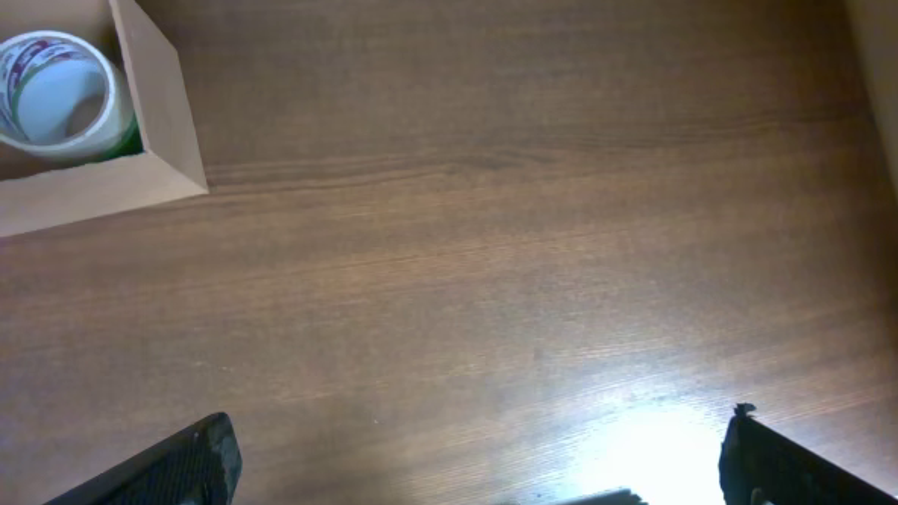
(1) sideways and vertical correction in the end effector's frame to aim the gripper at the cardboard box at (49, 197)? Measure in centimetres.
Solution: 31.0 cm to the left; 3.3 cm down
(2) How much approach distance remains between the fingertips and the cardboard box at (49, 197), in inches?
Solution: roughly 10.3 in
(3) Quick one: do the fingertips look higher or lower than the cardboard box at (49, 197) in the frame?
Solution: lower
